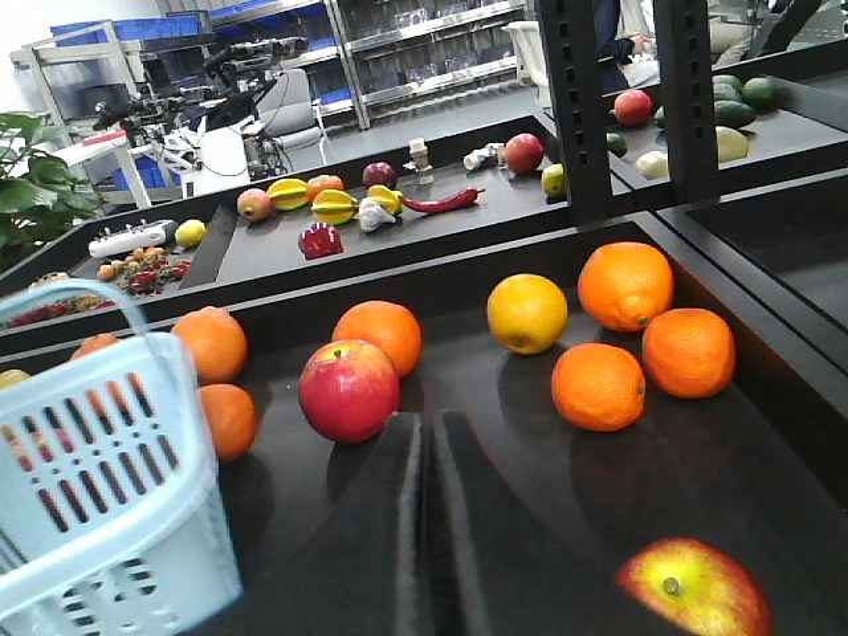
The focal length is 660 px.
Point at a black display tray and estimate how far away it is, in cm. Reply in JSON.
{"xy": [729, 469], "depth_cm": 48.1}
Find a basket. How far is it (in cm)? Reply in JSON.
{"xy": [115, 546], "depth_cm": 32.3}
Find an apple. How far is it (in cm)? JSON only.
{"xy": [349, 390], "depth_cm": 59.3}
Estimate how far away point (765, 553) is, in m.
0.409
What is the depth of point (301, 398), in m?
0.608
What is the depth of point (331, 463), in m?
0.612
